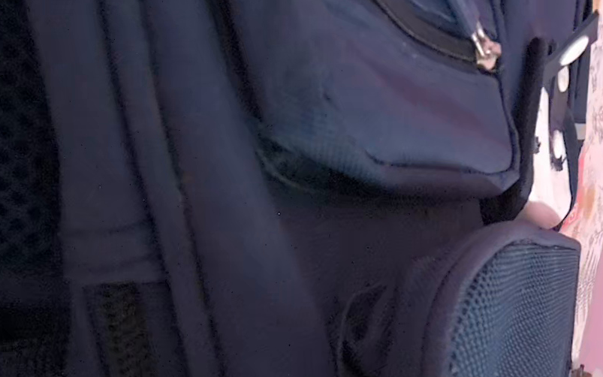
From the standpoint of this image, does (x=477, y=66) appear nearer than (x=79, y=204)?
No

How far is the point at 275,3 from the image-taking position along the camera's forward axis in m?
0.087

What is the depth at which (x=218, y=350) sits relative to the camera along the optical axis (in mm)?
86

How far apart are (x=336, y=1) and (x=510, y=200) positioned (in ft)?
0.327

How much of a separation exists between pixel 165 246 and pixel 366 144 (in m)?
0.041

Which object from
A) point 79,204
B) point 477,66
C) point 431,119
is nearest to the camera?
point 79,204

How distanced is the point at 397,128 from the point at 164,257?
0.182 ft

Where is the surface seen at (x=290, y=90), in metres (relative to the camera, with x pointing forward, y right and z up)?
(0.089, -0.001, 0.014)

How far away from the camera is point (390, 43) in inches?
4.69

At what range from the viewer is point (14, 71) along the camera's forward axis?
8.5 centimetres

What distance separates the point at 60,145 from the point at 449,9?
10.8cm

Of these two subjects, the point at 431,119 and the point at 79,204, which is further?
the point at 431,119

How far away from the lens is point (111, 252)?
82mm

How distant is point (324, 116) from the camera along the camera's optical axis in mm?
92

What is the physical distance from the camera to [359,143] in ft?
0.326

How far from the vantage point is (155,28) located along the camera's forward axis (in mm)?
83

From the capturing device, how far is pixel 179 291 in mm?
83

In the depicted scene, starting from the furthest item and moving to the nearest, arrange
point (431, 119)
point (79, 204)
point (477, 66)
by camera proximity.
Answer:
point (477, 66) → point (431, 119) → point (79, 204)

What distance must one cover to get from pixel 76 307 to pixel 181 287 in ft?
0.046

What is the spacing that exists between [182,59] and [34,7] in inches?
0.68

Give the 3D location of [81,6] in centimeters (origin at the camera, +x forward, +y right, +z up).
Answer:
(8.1, -2.7, 2.1)

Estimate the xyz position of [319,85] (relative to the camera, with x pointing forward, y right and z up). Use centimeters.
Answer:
(9.0, 0.4, 1.6)
